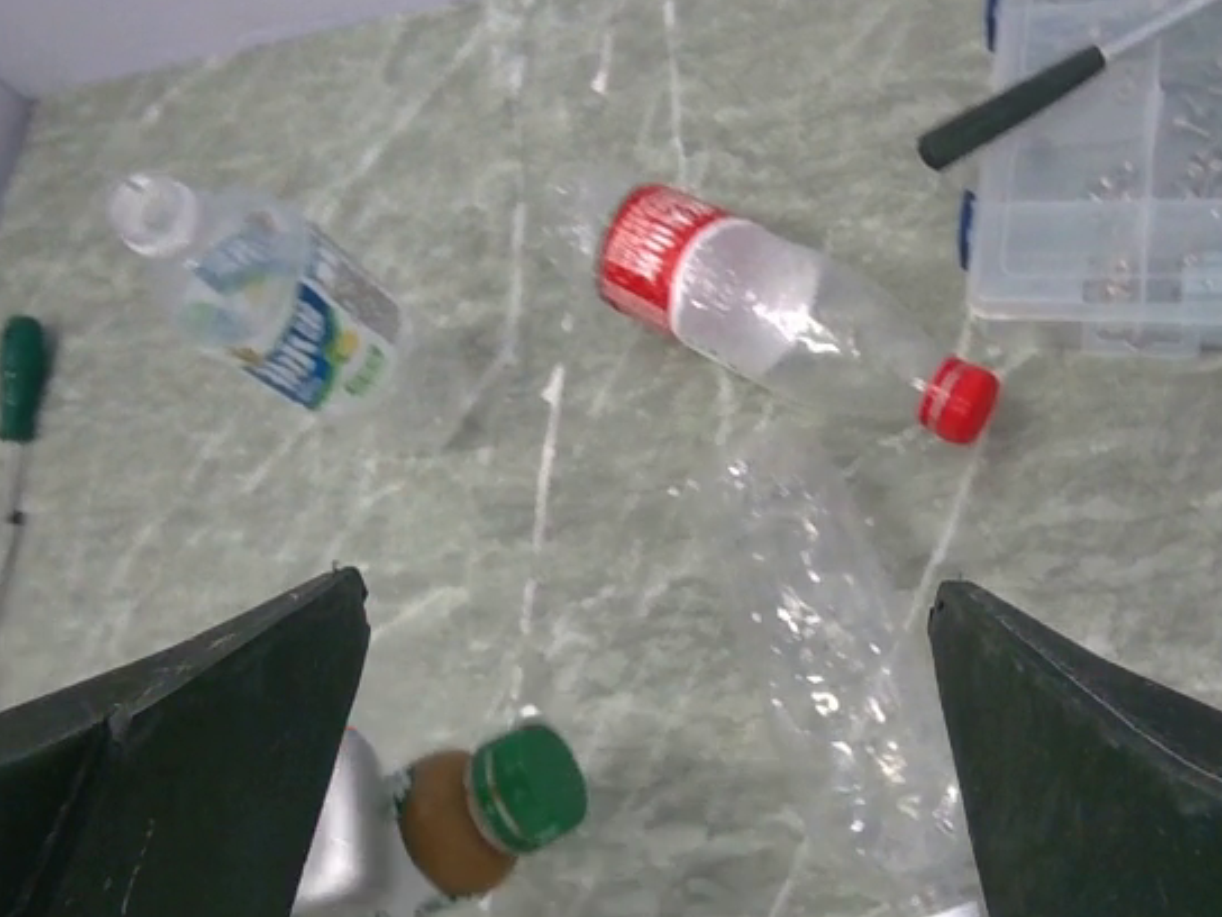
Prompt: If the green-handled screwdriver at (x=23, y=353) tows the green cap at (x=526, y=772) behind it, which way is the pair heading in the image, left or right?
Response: Left.

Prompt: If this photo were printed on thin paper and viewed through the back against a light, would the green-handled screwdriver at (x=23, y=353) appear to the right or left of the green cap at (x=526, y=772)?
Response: Right.

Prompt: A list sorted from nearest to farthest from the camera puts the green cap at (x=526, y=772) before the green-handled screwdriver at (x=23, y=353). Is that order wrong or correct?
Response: Correct.

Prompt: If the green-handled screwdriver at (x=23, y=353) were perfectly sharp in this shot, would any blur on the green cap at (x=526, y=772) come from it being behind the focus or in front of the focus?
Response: In front of the focus.

